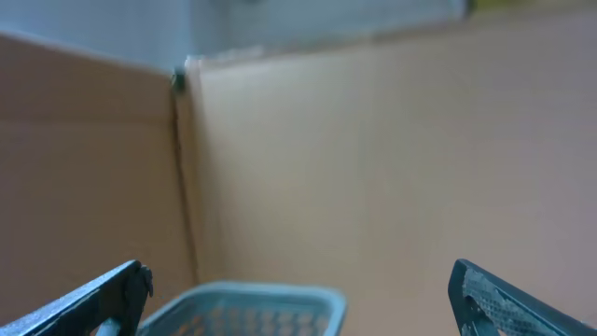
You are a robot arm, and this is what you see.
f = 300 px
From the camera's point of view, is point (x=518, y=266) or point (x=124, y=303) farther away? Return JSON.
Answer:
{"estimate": "point (x=518, y=266)"}
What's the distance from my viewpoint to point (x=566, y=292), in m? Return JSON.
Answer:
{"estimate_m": 0.640}
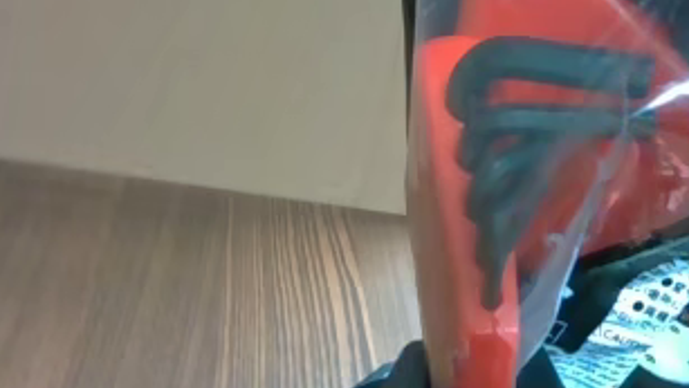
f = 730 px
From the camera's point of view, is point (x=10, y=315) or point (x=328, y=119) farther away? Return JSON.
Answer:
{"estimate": "point (x=328, y=119)"}
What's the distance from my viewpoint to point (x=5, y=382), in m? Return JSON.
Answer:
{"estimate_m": 0.630}
